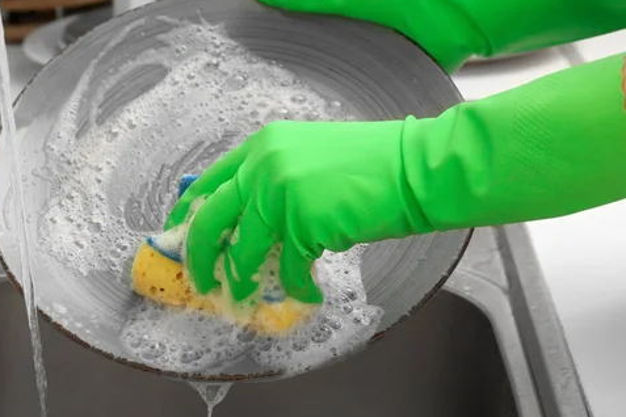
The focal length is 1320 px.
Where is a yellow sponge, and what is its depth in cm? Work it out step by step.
Location: (184, 295)
Endpoints: (131, 269), (295, 324)
Span in the image = √((295 - 131)² + (324 - 269)²) = 173 px
Physical span ≈ 9.0 cm
Depth = focal length × physical span / span in the image = 1320 × 9.0 / 173 = 68.7 cm
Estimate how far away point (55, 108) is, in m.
0.750
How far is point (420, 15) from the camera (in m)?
0.758
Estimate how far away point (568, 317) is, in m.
0.749
